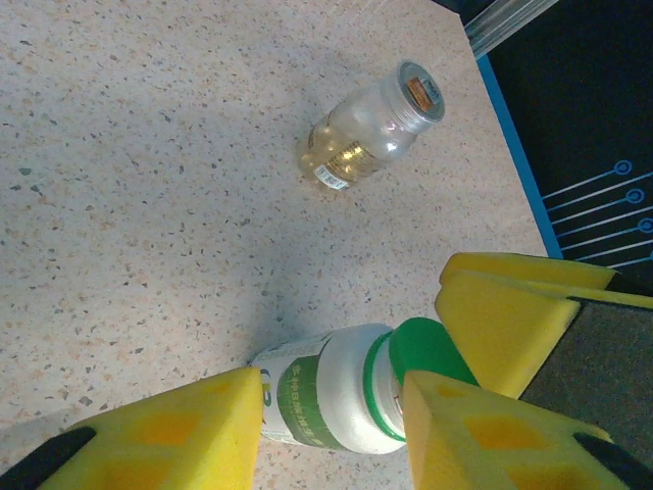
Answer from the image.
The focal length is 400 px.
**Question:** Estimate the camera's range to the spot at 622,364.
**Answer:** around 3.6 inches

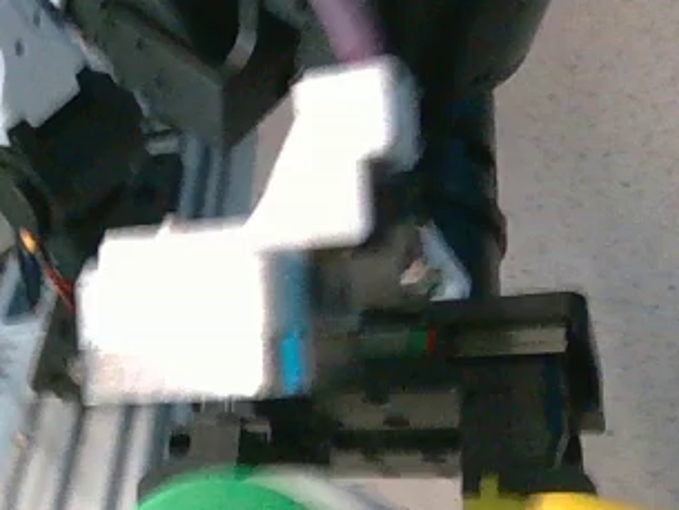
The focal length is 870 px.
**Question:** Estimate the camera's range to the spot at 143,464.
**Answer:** around 18.3 inches

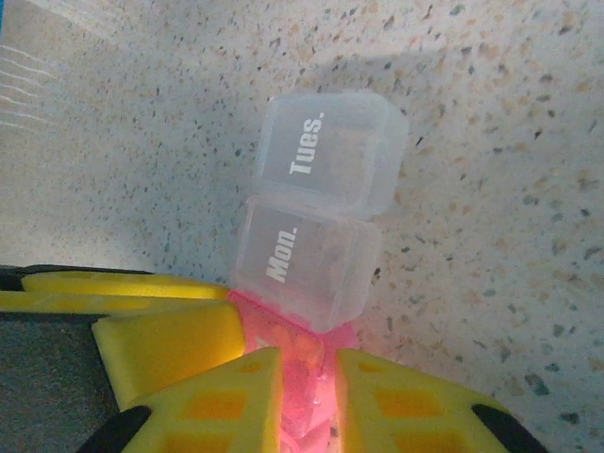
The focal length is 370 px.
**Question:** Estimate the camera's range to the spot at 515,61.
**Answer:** around 3.4 inches

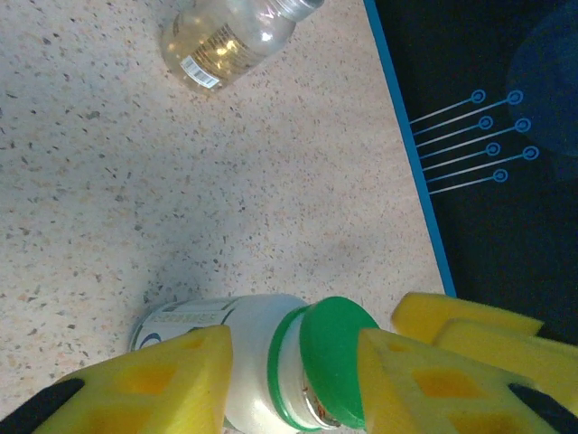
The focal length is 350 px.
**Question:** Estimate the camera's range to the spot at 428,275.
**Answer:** around 17.5 inches

